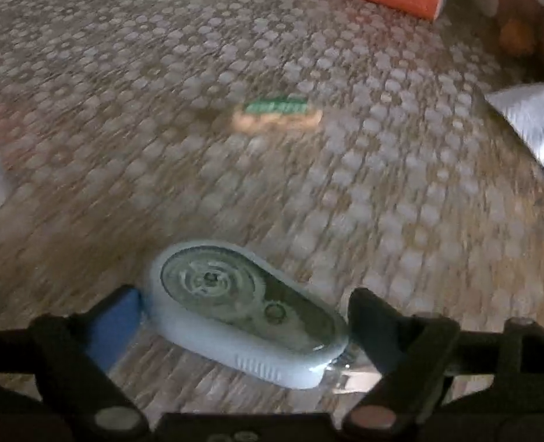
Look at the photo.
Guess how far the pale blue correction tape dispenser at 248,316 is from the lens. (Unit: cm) about 13.5 centimeters
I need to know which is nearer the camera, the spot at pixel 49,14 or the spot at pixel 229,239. the spot at pixel 229,239
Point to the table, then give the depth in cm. 374,168, 22.6 centimeters
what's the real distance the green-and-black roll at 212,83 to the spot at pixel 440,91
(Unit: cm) I can't tell, because I don't see any green-and-black roll.
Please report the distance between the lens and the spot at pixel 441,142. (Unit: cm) about 23.9 centimeters
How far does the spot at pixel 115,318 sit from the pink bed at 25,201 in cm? The camera can't see the pink bed from here.
